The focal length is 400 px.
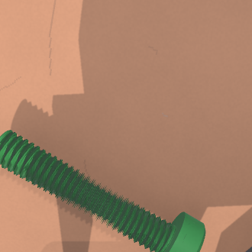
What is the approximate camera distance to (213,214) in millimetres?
119

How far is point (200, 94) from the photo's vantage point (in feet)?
0.37

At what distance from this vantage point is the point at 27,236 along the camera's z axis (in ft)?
0.43

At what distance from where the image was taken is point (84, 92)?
118mm

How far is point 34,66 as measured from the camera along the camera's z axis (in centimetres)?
11.8

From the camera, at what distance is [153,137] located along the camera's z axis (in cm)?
11.7

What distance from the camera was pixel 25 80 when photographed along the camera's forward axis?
0.12m

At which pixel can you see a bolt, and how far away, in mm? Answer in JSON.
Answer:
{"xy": [128, 218], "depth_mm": 111}
